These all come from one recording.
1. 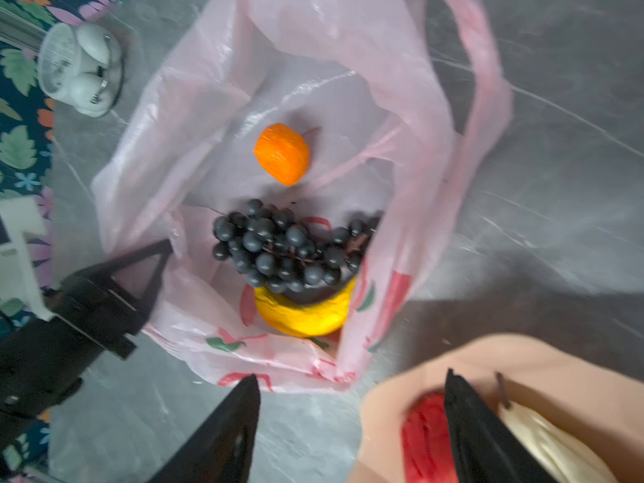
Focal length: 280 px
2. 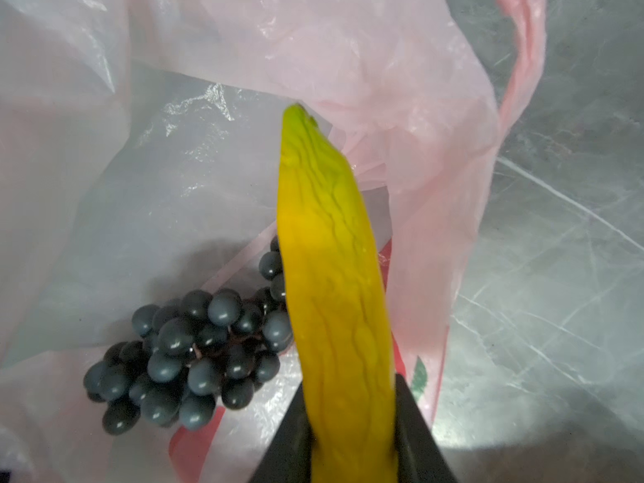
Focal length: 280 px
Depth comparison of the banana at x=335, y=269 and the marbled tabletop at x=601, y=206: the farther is the marbled tabletop.
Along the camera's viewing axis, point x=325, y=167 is 75 mm out.
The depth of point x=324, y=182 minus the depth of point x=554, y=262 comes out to -103 mm.
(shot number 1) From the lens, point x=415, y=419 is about 194 mm away.
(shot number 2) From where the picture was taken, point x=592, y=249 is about 173 mm away.
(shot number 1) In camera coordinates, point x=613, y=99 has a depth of 178 mm.
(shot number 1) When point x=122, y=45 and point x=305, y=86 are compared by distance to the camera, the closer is point x=305, y=86.
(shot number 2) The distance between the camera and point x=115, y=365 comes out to 195 mm.
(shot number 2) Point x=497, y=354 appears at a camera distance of 182 mm.
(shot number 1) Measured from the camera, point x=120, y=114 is 457 mm away.
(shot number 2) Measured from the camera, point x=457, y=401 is 186 mm away.
